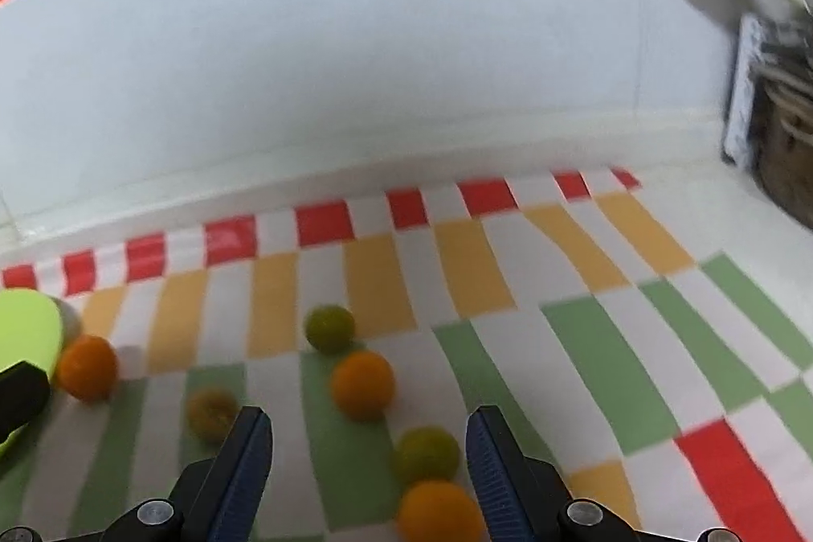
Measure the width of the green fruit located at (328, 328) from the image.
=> about 29 mm
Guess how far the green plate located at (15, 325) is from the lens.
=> about 315 mm
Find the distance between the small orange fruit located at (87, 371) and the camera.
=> about 248 mm
